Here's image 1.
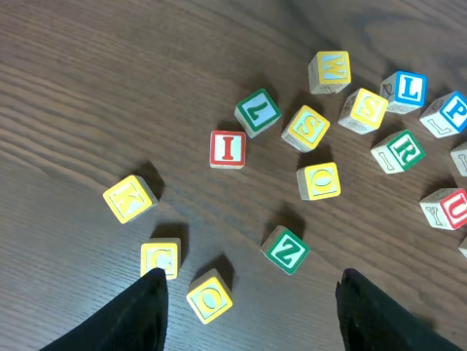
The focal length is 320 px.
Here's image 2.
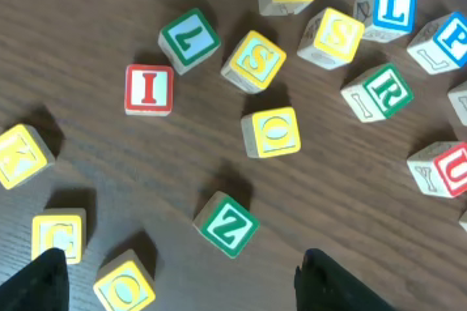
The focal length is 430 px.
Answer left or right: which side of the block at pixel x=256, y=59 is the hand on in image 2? Left.
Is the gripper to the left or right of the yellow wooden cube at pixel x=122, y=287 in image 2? Right.
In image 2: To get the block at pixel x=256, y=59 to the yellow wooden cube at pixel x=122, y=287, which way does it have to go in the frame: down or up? Down.
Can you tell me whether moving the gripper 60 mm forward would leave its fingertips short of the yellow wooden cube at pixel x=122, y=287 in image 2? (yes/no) Yes.
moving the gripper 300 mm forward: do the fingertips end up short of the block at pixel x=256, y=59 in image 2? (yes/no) No.
